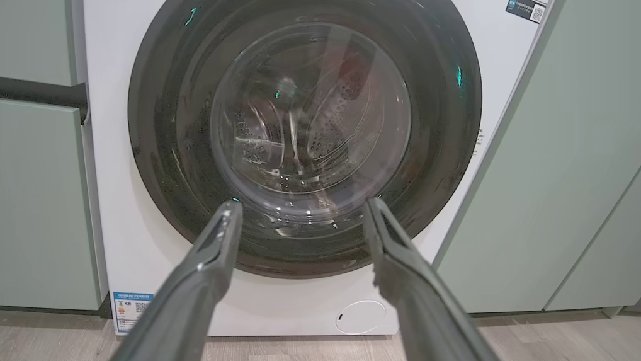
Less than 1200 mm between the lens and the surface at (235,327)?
Yes
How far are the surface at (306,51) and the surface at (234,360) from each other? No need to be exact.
It's about 591 mm.
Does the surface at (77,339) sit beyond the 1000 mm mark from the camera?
No
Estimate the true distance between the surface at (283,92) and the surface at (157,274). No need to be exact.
Just about 372 mm.
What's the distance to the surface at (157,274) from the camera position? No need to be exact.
Roughly 515 mm.
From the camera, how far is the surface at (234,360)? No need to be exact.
Looks like 612 mm.
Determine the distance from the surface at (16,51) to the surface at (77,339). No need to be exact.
Looks like 535 mm.
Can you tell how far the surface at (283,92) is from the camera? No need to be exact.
Somewhere near 430 mm.
